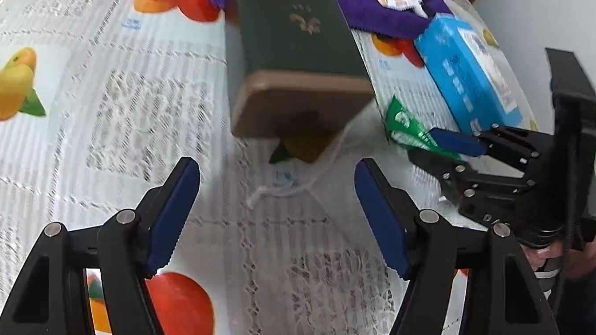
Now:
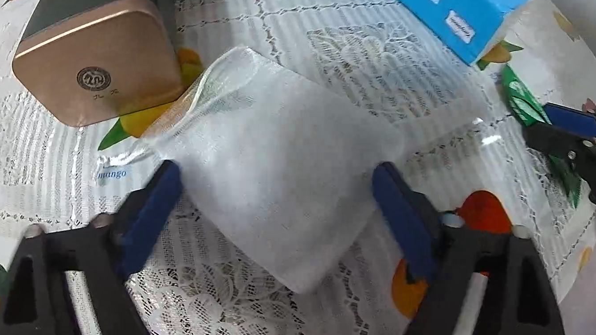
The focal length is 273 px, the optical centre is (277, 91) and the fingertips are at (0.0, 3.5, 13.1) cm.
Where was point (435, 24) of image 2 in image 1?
[462, 122]
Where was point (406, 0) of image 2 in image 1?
[448, 98]
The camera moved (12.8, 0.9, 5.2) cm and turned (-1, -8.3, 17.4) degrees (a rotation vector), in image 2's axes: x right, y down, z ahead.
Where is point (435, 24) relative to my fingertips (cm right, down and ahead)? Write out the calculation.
Same point in image 1: (462, 122)
Lens distortion: too large to triangulate
Depth by eye ~ 16.9 cm
Right of the camera ~ 11.4 cm
Down from the camera ~ -4.9 cm
From the fingertips = (right, down, depth) - fingertips = (11.4, -4.9, 16.9) - (0.0, 3.5, 13.1) = (11.4, -8.4, 3.8) cm
Between the fingers? no
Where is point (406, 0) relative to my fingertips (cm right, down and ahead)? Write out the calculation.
Same point in image 1: (448, 98)
Lens distortion: too large to triangulate
Depth by eye ~ 18.4 cm
Right of the camera ~ 9.9 cm
Down from the camera ~ -7.0 cm
From the fingertips = (right, down, depth) - fingertips = (9.9, -7.0, 18.4) - (0.0, 3.5, 13.1) = (9.9, -10.5, 5.3) cm
Between the fingers? no
